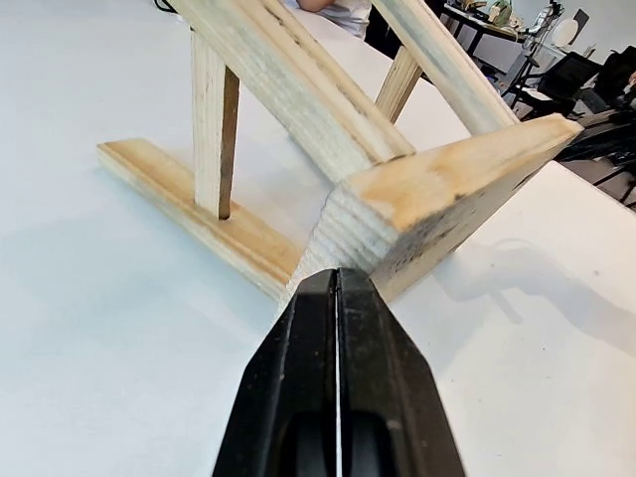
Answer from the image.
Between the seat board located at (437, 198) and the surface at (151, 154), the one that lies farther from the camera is the surface at (151, 154).
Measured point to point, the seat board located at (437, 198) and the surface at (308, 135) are 5.0 cm apart.
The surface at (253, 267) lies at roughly 19.7 cm from the camera.
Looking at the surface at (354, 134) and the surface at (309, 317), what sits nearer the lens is the surface at (309, 317).
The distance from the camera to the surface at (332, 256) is 10.4 cm.
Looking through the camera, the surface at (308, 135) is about 10.8 cm away.
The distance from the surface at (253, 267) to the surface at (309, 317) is 13.4 cm.
